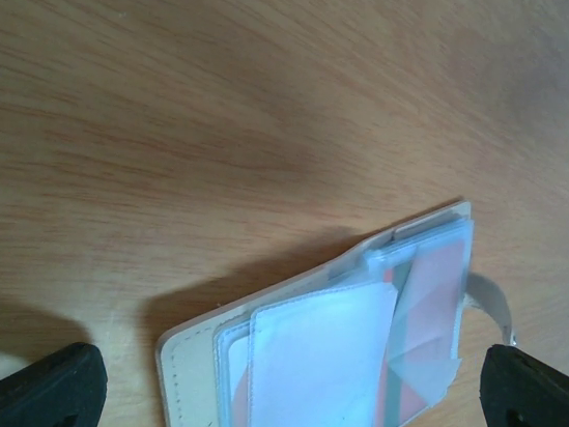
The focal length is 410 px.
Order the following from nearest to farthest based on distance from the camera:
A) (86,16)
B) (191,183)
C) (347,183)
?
(86,16) → (191,183) → (347,183)

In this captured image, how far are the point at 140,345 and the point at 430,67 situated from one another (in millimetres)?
139

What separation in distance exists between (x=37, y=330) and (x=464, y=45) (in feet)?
0.580

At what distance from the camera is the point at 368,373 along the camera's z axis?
0.157m

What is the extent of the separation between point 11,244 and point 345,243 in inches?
3.97

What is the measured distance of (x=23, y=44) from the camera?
0.076m

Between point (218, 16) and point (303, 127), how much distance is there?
3.9 centimetres

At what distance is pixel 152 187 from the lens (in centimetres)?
9.7

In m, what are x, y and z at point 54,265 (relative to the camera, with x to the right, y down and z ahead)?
(-0.050, 0.011, 0.087)

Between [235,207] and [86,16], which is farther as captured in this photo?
[235,207]

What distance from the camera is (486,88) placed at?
18.5 centimetres

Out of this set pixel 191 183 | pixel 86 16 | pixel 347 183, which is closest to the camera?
pixel 86 16

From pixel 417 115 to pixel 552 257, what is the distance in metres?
0.228

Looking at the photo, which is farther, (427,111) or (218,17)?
(427,111)

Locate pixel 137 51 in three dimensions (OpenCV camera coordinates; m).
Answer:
(-0.032, -0.035, 0.088)

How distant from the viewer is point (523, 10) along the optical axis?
18.9 centimetres

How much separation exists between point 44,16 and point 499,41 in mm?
181

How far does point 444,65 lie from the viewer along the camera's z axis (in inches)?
6.29

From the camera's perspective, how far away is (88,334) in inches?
3.75

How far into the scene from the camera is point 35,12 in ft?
0.249

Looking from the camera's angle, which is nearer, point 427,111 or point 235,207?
point 235,207

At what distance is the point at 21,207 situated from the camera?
81mm

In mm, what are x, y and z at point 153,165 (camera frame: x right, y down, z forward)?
(-31, -11, 96)
